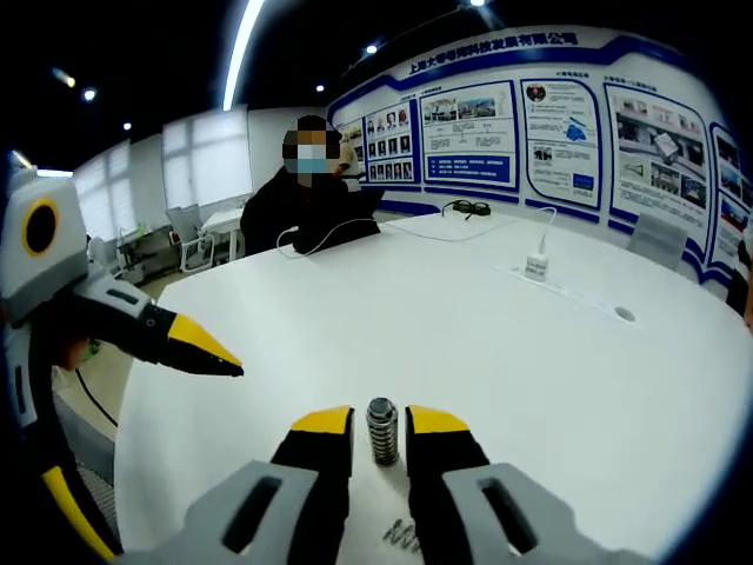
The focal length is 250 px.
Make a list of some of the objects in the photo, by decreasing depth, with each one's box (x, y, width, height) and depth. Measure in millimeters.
1. gray office chair: [166, 205, 48, 68], 1799 mm
2. white desk: [201, 207, 43, 54], 1575 mm
3. black glasses: [441, 200, 50, 20], 911 mm
4. black laptop: [293, 190, 92, 64], 535 mm
5. white power adapter: [525, 207, 32, 75], 328 mm
6. metal spring shock absorber: [366, 398, 33, 69], 104 mm

